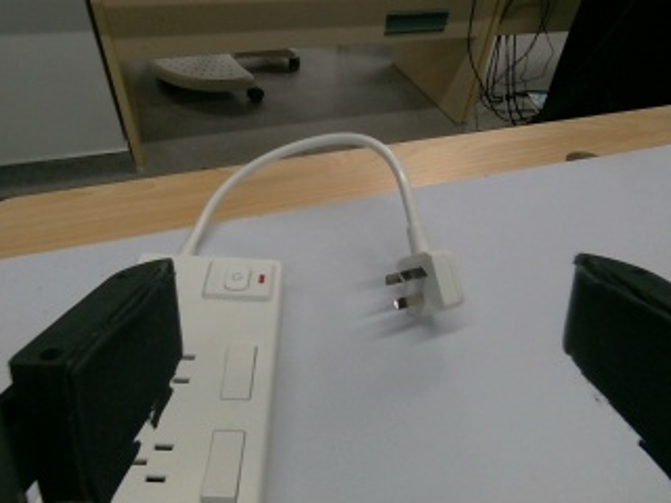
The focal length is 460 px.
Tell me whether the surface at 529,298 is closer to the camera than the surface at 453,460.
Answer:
nope
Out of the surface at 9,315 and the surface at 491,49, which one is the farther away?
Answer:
surface at 491,49
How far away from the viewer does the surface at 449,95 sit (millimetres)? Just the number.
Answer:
1718
